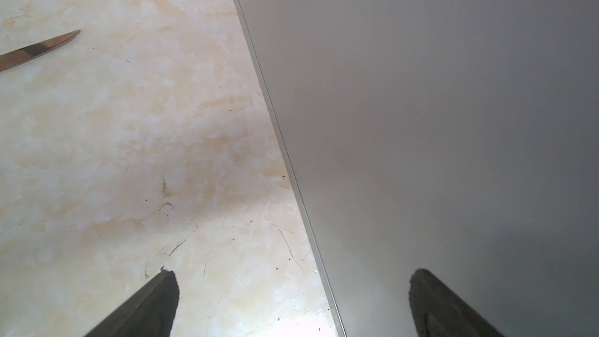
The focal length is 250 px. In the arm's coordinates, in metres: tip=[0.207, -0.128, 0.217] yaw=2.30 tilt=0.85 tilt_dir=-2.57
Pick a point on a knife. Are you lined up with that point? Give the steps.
Knife: at (44, 46)
Spot straight below the gripper: (258, 261)
Error right in the picture ~ -0.281 m
Error up in the picture ~ 0.241 m
Picture right, in the arm's axes = (cos(yaw), sin(yaw)) = (cos(2.30), sin(2.30)) = (-0.666, 0.746)
Picture up, in the arm's axes = (-sin(yaw), cos(yaw)) = (-0.746, -0.666)
Move = error right * picture right + error up * picture up = -0.281 * (-0.666, 0.746) + 0.241 * (-0.746, -0.666) = (0.007, -0.370) m
Goal = tip + move = (0.207, -0.128) + (0.007, -0.370) = (0.214, -0.498) m
Distance to move = sqrt(0.007**2 + (-0.370)**2) = 0.370 m
Lined up (within 0.02 m)? 0.370 >= 0.02, so no
